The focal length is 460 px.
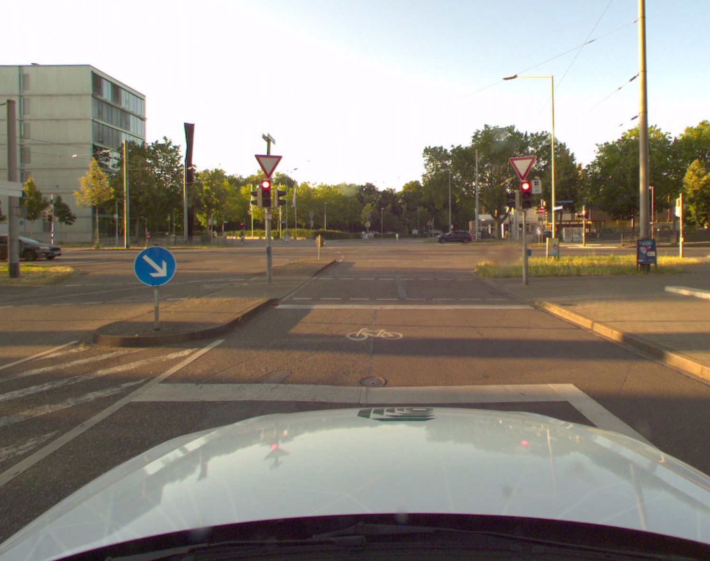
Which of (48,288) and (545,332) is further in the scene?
(48,288)

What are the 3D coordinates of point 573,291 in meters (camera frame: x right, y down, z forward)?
(5.73, 0.27, 11.75)

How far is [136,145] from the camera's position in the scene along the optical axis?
76285mm

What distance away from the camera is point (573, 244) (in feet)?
122

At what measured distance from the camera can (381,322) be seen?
839 cm

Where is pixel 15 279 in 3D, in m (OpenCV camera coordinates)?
(-12.01, -0.12, 17.59)

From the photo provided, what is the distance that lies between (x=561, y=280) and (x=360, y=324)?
29.8ft

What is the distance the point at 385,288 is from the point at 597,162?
6464 centimetres

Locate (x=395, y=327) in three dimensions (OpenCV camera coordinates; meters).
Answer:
(0.70, 0.75, 7.79)

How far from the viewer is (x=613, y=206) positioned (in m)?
59.1

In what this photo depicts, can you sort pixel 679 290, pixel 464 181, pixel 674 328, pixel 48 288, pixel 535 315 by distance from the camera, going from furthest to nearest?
1. pixel 464 181
2. pixel 48 288
3. pixel 679 290
4. pixel 535 315
5. pixel 674 328

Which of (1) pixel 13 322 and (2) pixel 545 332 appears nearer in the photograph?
(2) pixel 545 332

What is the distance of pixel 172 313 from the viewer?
8781 mm

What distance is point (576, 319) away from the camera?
8108 mm

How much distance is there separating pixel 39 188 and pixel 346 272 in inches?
2830

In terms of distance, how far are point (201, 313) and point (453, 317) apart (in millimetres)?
4605

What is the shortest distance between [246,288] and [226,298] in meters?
3.00

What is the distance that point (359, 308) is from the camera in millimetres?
9816

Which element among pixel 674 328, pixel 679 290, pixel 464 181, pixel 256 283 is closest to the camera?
pixel 674 328

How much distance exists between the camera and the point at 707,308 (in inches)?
322

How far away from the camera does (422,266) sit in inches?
822

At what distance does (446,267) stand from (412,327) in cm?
1288

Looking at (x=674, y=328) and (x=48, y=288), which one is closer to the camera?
(x=674, y=328)
